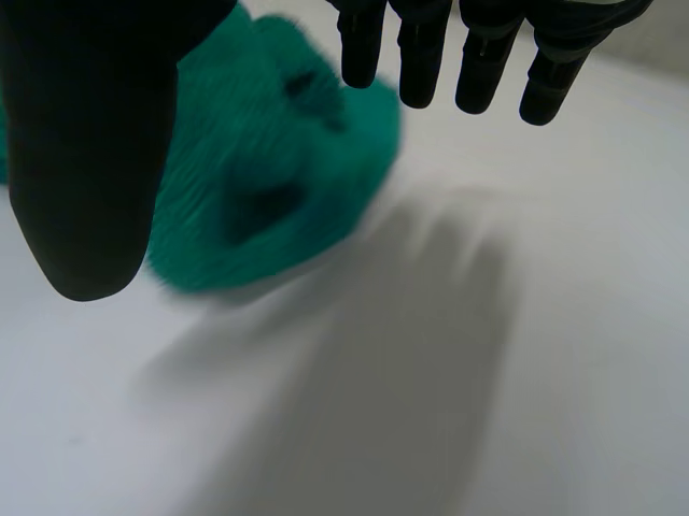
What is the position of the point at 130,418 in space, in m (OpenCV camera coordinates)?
(-0.073, 0.057, 0.146)

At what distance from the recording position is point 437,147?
0.957 ft

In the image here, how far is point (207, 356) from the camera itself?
0.532 feet

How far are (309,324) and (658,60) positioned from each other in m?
0.66

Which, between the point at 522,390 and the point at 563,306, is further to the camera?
the point at 563,306

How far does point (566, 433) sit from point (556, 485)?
0.02m

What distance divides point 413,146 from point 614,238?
133mm

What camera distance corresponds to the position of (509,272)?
0.672 feet

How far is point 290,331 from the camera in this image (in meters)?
0.17

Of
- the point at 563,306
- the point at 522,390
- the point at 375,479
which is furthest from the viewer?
the point at 563,306

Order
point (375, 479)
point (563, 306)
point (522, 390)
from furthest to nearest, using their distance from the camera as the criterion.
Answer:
point (563, 306), point (522, 390), point (375, 479)

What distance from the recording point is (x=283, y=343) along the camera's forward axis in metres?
0.17

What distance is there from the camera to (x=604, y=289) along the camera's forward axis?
0.20 metres

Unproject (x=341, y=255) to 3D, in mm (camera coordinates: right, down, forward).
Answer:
(1, 0, 202)

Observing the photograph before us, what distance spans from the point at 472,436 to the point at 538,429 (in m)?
0.03

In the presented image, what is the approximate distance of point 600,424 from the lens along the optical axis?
0.492 feet

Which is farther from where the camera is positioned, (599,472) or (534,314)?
(534,314)

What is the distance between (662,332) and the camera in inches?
7.41

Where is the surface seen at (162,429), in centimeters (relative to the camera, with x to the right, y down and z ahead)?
(-6.1, 6.0, 14.4)

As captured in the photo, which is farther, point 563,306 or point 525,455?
point 563,306

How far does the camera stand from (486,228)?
0.23m

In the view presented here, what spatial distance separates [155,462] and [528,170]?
10.65 inches

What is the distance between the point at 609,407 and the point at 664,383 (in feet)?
0.11
